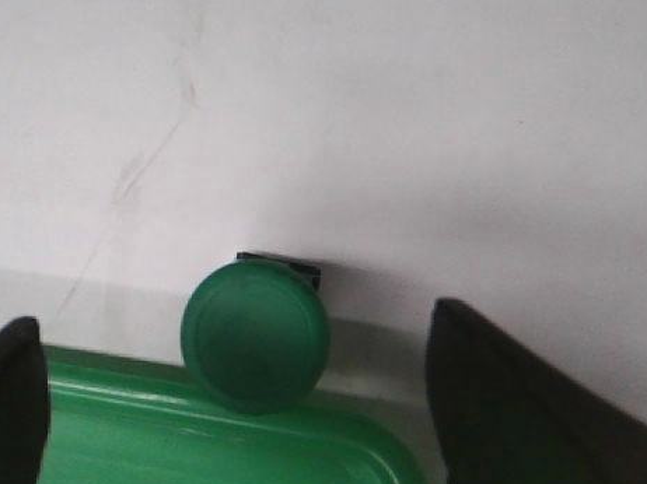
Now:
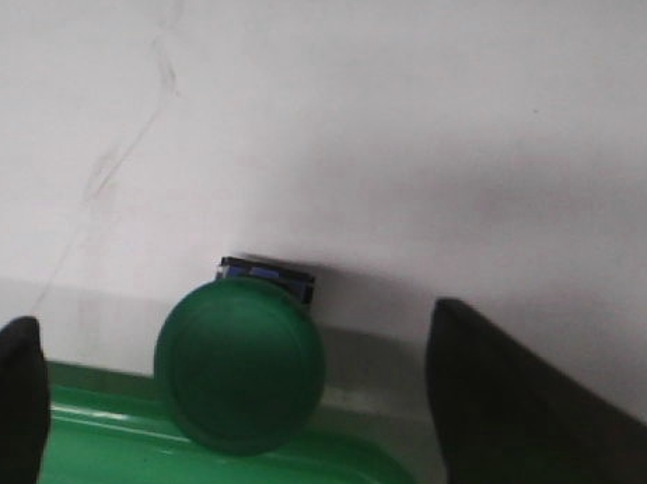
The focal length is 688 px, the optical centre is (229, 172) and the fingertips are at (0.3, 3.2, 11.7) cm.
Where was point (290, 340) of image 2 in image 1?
[300, 313]
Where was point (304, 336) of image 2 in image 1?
[312, 310]
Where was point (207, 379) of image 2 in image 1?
[227, 345]
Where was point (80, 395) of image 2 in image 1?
[107, 376]
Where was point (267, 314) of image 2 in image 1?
[279, 290]
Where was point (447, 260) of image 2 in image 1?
[442, 259]
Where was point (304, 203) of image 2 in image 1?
[312, 206]
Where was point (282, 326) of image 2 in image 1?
[292, 301]
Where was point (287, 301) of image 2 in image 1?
[297, 279]
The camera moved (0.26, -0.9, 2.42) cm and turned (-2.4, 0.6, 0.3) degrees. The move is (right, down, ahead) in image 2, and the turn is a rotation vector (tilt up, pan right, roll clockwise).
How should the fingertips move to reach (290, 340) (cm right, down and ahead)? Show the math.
In image 1: (300, 313)
Lens distortion: small
With the camera's turn undone = (300, 313) rotated by (2.4, -0.6, -0.3) degrees = (293, 283)
Disparity in y = 283 - 340 = -57 px
Pixels from centre = 283 - 172 = 111 px
Depth = (focal length × move down - pixels from centre × move ahead) / disparity = (688 × (-0.9) - 111 × 2.42) / (-57) = (-619.2 - 268.62) / (-57) = -887.82 / (-57) = 15.6 cm
Right of the camera = (x - centre x) × depth / focal length = (290 - 229) × 15.6 / 688 = 1.4 cm
Down from the camera = (y - centre y) × depth / focal length = (340 - 172) × 15.6 / 688 = 3.8 cm
From the fingertips = (right, down, depth) - fingertips = (1.4, 3.8, 15.6) - (0.3, 3.2, 11.7) = (1.1, 0.6, 3.9) cm
Between the fingers? no
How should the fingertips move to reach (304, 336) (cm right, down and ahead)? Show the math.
In image 1: (312, 310)
Lens distortion: small
With the camera's turn undone = (312, 310) rotated by (2.4, -0.6, -0.3) degrees = (305, 280)
Disparity in y = 280 - 336 = -56 px
Pixels from centre = 280 - 172 = 108 px
Depth = (focal length × move down - pixels from centre × move ahead) / disparity = (688 × (-0.9) - 108 × 2.42) / (-56) = (-619.2 - 261.36) / (-56) = -880.56 / (-56) = 15.7 cm
Right of the camera = (x - centre x) × depth / focal length = (304 - 229) × 15.7 / 688 = 1.7 cm
Down from the camera = (y - centre y) × depth / focal length = (336 - 172) × 15.7 / 688 = 3.7 cm
From the fingertips = (right, down, depth) - fingertips = (1.7, 3.7, 15.7) - (0.3, 3.2, 11.7) = (1.4, 0.5, 4.0) cm
Between the fingers? no
